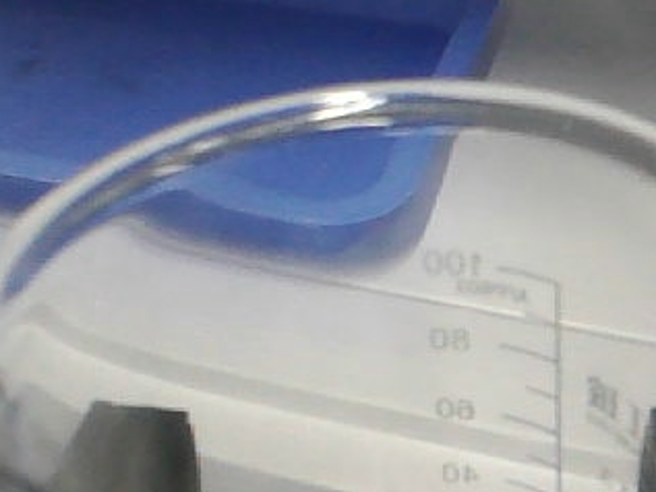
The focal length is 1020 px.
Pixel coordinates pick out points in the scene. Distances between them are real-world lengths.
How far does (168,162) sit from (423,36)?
0.42 meters

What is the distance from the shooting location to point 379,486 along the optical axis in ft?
0.84

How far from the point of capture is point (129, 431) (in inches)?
4.03

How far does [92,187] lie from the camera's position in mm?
113

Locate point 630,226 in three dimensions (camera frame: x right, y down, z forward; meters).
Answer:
(0.033, -0.002, 0.110)

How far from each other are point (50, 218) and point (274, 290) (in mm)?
201

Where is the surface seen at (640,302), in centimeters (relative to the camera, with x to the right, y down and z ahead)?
(3.5, 0.7, 11.3)

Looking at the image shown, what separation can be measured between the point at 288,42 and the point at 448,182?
0.600 ft

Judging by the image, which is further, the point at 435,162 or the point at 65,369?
the point at 435,162

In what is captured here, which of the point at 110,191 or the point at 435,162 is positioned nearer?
the point at 110,191

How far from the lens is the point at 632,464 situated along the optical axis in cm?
10.8

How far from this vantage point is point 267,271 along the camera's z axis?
0.32m

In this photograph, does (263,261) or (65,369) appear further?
(263,261)

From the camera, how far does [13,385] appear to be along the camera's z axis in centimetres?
10.4

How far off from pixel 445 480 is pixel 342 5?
1.132 ft

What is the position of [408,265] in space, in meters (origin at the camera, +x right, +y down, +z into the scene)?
(0.025, 0.006, 0.320)

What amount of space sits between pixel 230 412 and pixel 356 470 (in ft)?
0.12

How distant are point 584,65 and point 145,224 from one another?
0.889 feet

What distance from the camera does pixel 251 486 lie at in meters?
0.27

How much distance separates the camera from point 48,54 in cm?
49.8

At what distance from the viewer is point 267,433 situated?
270 millimetres
